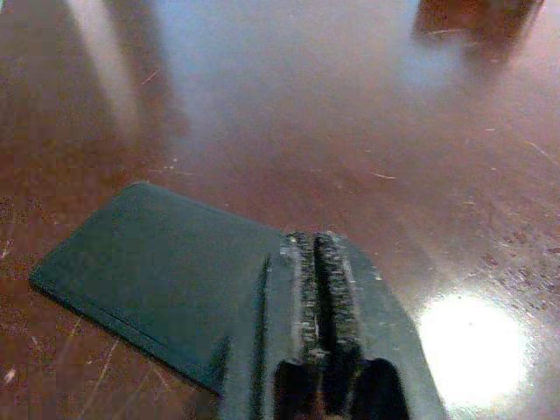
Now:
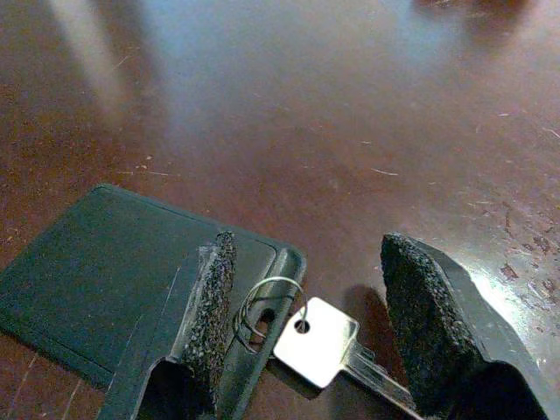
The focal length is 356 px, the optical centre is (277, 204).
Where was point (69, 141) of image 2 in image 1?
[103, 144]
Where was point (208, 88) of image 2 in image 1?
[226, 102]
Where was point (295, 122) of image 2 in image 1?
[304, 133]
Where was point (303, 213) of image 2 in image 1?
[310, 208]
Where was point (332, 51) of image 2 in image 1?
[337, 72]
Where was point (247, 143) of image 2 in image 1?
[261, 149]
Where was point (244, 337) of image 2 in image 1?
moved
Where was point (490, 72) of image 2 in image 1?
[480, 93]
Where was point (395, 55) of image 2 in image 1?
[395, 77]
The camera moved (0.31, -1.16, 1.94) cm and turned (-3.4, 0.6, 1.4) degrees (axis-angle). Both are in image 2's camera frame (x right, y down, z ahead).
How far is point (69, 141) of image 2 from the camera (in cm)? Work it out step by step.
Match in image 1: (103, 144)
Lens distortion: small
With the camera's turn undone = (103, 144) rotated by (3.4, -0.6, -1.4) degrees = (95, 126)
Shift in x = 95 − 69 = 26 px
Pixels from centre = 95 − 277 = -182 px
Depth = (focal length × move right − pixels from centre × move ahead) / shift = (356 × 0.31 − (-182) × 1.94) / 26 = (110.36 − (-353.08)) / 26 = 463.44 / 26 = 17.8 cm
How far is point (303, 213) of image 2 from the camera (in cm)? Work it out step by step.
Match in image 1: (310, 208)
Lens distortion: small
With the camera's turn undone = (310, 208) rotated by (3.4, -0.6, -1.4) degrees = (306, 186)
Shift in y = 186 − 213 = -27 px
Pixels from centre = 186 − 204 = -18 px
Depth = (focal length × move down − pixels from centre × move ahead) / shift = (356 × (-1.16) − (-18) × 1.94) / (-27) = (-412.96 − (-34.92)) / (-27) = -378.04 / (-27) = 14.0 cm
